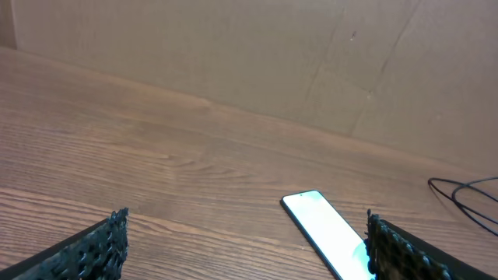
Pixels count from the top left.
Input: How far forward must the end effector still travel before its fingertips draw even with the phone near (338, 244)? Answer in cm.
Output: Approximately 16.0 cm.
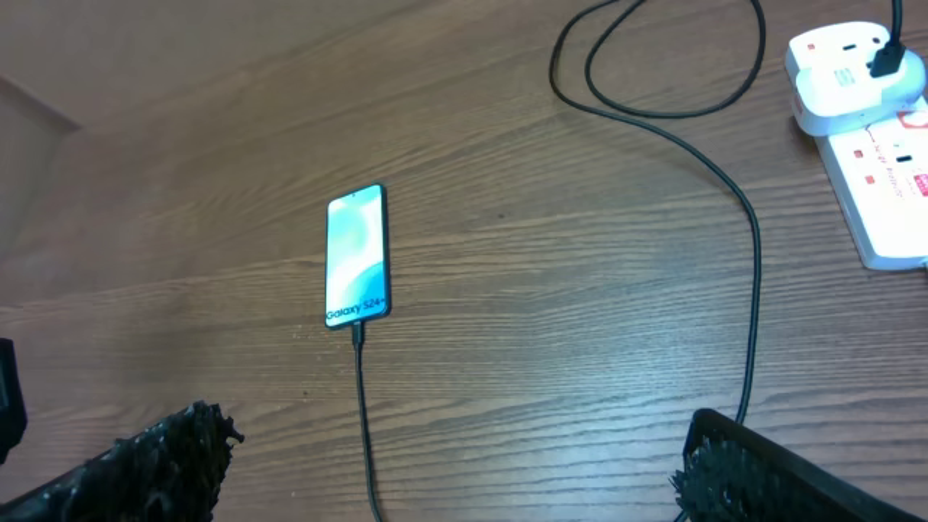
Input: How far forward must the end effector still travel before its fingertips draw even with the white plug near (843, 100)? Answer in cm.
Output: Approximately 27.0 cm.
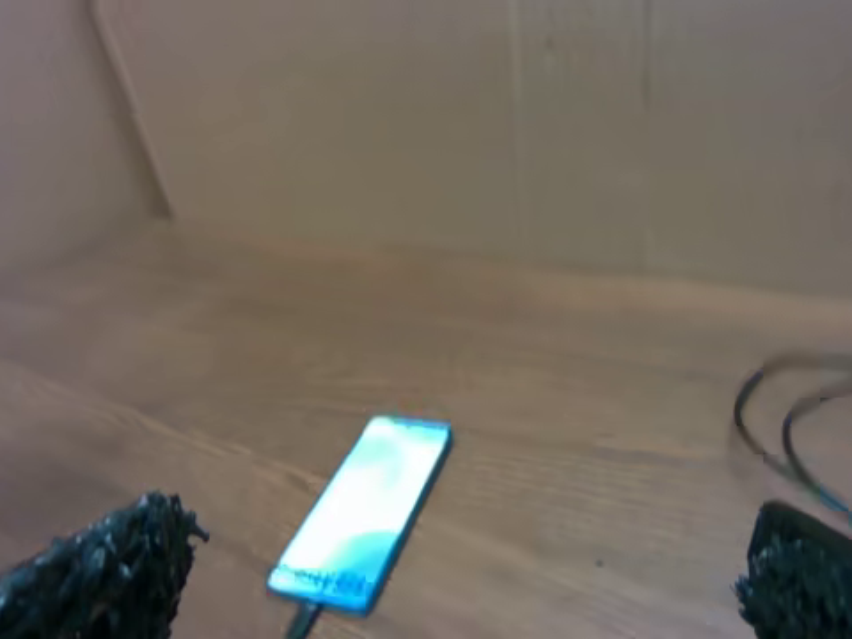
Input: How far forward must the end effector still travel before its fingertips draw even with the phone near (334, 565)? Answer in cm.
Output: Approximately 19.5 cm.
